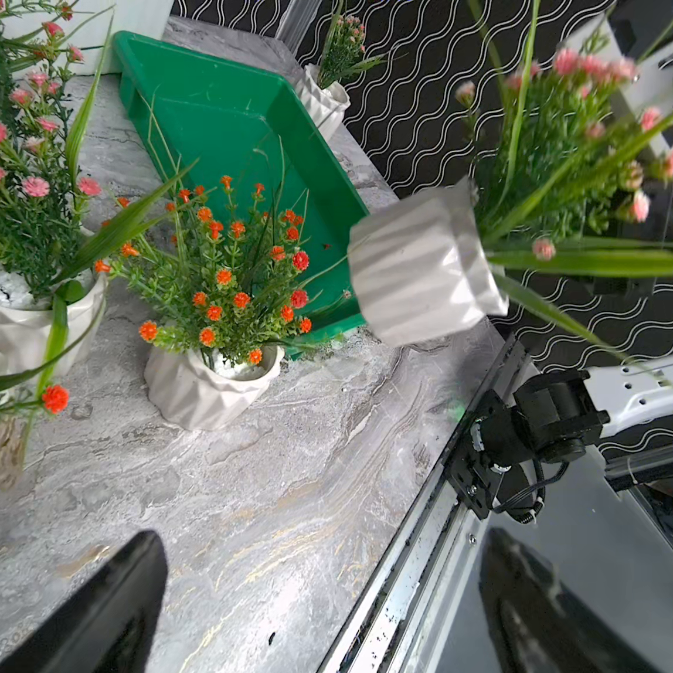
Input: Locate the orange-flowered potted gypsophila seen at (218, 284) relative to the gripper fingertips. Express the answer as x, y, z in inches on the camera axes x right, y up, z backward.
Output: -2.4, 3.0, -5.1
